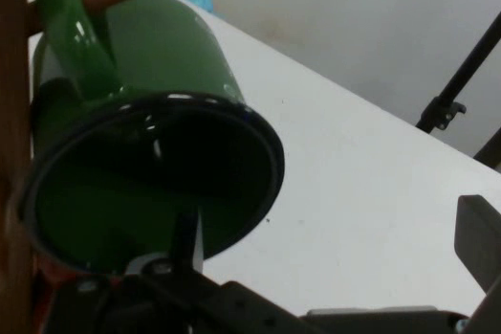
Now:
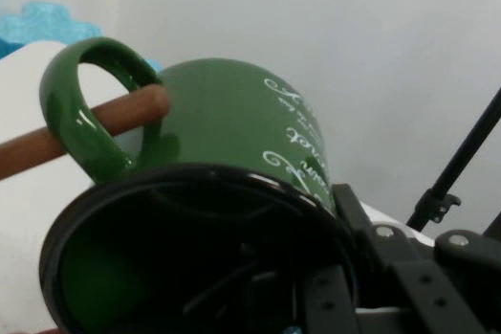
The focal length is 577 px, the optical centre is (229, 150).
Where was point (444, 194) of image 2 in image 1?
[450, 102]
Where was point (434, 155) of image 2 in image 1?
[441, 68]
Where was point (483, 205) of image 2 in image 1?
[485, 118]
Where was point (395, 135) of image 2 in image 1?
[404, 47]
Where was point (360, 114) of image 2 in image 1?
[371, 26]
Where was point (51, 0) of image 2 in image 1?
out of view
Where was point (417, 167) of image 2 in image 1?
[423, 80]
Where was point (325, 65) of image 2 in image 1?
out of view
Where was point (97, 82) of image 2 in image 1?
out of view
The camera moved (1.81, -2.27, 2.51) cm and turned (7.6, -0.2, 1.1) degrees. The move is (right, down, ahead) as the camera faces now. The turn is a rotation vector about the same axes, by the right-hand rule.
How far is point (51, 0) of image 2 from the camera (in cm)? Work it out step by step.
In image 1: out of view, so can't triangulate
Depth ≈ 87.4 cm
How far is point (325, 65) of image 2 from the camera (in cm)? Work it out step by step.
In image 1: out of view, so can't triangulate
Depth ≈ 98.8 cm
